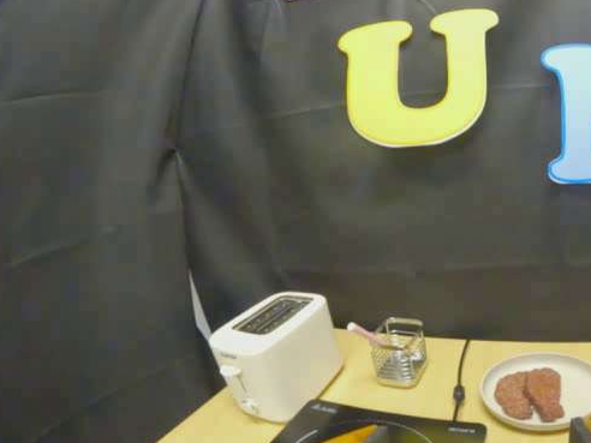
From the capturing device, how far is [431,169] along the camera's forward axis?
719 mm

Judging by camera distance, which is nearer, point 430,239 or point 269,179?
point 430,239

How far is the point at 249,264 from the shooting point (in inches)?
40.10

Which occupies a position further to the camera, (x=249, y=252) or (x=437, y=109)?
(x=249, y=252)

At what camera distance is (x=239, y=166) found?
0.975 m

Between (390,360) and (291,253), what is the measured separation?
1.334ft

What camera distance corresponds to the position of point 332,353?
693mm

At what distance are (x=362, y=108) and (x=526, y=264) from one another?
1.655ft

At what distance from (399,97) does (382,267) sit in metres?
0.411

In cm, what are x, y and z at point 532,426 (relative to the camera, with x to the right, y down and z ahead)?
(29.7, 33.8, 39.1)

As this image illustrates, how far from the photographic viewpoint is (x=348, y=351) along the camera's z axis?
0.782 meters

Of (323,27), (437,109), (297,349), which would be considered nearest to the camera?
(297,349)

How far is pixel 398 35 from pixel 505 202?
0.466m

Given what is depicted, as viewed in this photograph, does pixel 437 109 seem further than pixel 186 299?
No

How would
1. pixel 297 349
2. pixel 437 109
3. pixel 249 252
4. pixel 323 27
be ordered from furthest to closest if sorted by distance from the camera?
pixel 249 252 → pixel 323 27 → pixel 437 109 → pixel 297 349

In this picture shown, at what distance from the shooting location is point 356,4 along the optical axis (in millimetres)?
763

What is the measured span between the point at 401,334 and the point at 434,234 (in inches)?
9.41

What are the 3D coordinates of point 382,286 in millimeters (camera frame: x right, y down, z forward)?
(190, 163, 825)

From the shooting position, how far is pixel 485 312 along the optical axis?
708 mm

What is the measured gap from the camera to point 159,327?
93.7 centimetres

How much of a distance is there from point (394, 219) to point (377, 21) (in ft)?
1.653

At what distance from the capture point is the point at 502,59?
0.606 meters

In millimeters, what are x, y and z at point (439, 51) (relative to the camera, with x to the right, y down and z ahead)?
(253, -401, 678)
